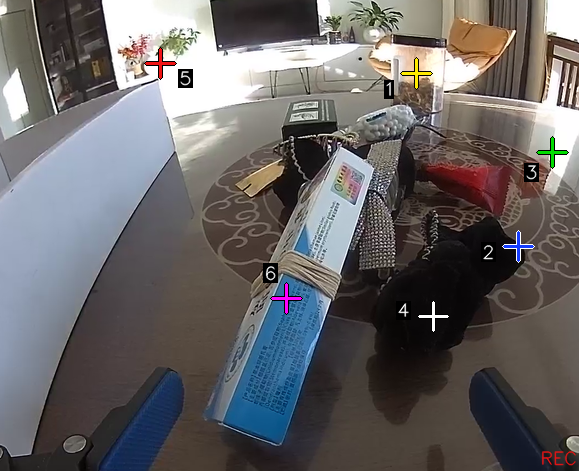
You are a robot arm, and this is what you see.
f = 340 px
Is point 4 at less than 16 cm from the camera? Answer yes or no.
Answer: Yes
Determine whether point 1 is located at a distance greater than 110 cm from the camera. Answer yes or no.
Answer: No
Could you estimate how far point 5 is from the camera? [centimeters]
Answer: 266 cm
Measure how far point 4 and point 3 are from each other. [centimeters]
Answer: 38 cm
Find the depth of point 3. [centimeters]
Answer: 34 cm
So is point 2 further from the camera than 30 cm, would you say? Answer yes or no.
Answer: No
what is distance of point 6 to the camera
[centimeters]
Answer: 12 cm
